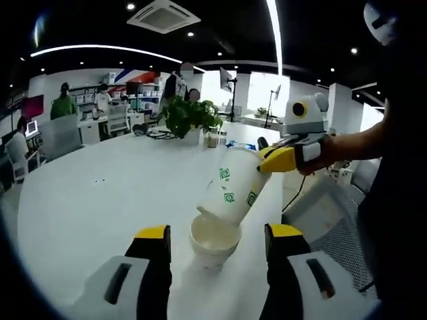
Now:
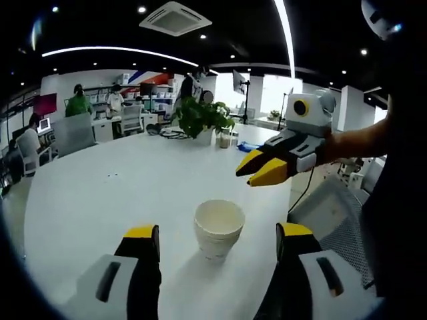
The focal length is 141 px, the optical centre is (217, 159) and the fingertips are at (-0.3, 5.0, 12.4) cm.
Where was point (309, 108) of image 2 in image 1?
[308, 109]
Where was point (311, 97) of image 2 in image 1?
[309, 99]
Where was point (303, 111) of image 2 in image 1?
[302, 113]
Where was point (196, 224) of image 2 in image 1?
[190, 235]
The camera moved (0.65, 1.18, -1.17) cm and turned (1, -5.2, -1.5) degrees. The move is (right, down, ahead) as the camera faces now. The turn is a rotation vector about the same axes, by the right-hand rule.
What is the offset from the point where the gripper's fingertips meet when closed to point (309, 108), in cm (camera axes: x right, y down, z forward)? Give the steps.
Match in image 1: (308, 109)
Lens distortion: too large to triangulate
Depth ≈ 16.4 cm
Right of the camera ≈ 13.6 cm
Down from the camera ≈ -7.5 cm
From the fingertips = (right, down, depth) - fingertips = (13.6, -7.5, 16.4) - (-0.3, 5.0, 12.4) = (13.9, -12.5, 4.0) cm
Between the fingers? no
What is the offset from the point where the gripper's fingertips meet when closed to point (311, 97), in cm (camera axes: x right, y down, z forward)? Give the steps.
Match in image 1: (309, 99)
Lens distortion: too large to triangulate
Depth ≈ 15.6 cm
Right of the camera ≈ 13.8 cm
Down from the camera ≈ -9.0 cm
From the fingertips = (right, down, depth) - fingertips = (13.8, -9.0, 15.6) - (-0.3, 5.0, 12.4) = (14.1, -14.0, 3.2) cm
Between the fingers? no
